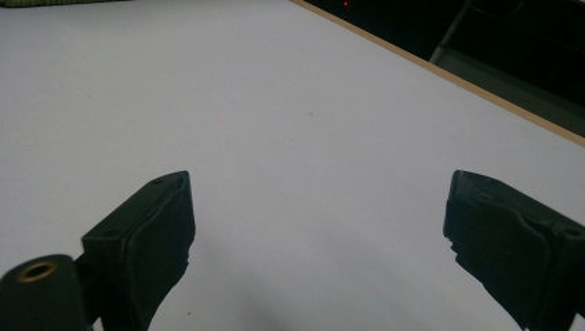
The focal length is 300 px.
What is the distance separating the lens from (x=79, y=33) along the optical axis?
0.254m

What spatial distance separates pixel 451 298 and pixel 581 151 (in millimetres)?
301

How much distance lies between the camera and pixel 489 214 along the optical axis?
0.076 metres

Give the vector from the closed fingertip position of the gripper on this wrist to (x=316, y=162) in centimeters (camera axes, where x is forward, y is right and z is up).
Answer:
(9.9, 0.8, 0.9)

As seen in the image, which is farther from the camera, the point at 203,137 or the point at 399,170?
the point at 399,170

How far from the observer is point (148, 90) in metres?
0.222

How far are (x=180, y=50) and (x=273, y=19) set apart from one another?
162 millimetres

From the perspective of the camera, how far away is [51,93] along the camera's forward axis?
0.643 ft

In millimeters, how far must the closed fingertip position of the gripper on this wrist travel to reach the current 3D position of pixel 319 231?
66

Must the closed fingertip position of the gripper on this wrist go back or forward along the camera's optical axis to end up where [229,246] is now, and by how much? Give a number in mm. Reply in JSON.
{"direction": "forward", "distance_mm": 38}

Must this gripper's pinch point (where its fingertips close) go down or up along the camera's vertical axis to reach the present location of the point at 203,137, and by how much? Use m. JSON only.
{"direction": "up", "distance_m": 0.025}

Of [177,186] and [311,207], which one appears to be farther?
[311,207]

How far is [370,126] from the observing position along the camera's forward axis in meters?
0.263

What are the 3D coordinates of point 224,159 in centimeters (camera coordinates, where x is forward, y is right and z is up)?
(19.2, -4.3, 0.4)

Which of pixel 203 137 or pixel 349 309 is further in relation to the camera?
pixel 203 137

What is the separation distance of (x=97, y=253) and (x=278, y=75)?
0.825 ft

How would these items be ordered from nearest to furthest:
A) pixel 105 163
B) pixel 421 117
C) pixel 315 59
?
pixel 105 163 < pixel 421 117 < pixel 315 59

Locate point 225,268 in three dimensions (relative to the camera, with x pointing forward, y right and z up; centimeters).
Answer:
(14.2, -3.1, -4.9)

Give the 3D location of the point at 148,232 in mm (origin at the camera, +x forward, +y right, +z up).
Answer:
(65, -31, -15)

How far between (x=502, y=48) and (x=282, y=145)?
163.6 cm

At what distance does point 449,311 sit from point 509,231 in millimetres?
107

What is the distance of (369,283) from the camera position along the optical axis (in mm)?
154

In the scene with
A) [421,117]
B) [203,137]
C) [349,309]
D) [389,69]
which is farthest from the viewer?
[389,69]

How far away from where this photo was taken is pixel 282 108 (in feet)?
0.817

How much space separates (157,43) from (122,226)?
0.262 metres

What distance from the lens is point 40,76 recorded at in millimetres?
205

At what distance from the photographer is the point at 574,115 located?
1322mm
